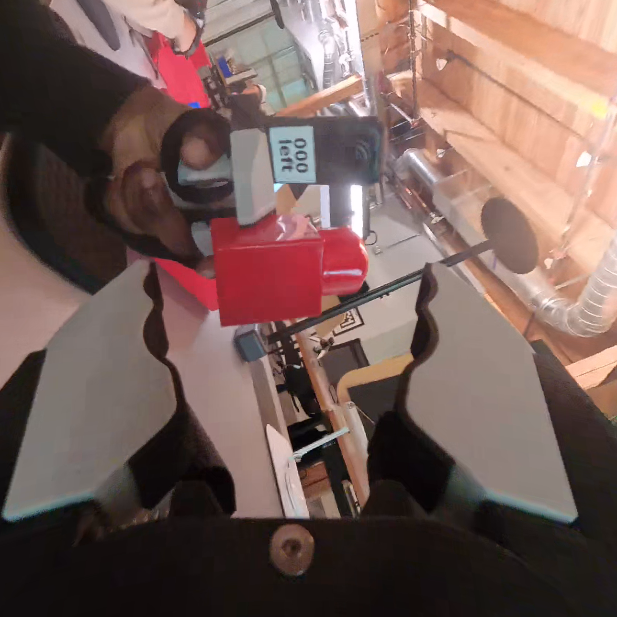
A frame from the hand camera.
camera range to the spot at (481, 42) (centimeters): 326.6
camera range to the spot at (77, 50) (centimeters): 23.6
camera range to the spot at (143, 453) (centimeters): 6.6
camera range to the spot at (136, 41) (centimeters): 106.5
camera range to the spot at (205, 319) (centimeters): 61.9
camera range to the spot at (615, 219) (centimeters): 333.2
